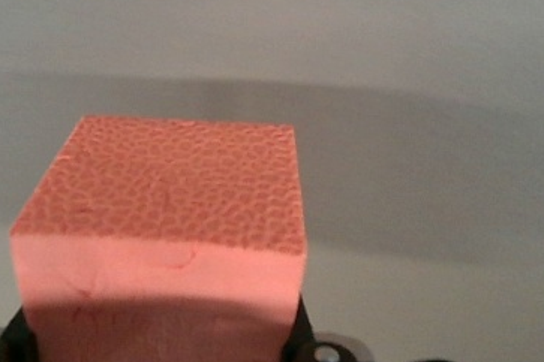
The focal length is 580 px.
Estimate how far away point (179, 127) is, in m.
0.15
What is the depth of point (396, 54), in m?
0.20
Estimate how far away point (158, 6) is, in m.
0.20
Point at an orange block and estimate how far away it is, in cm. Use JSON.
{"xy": [159, 247], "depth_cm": 10.9}
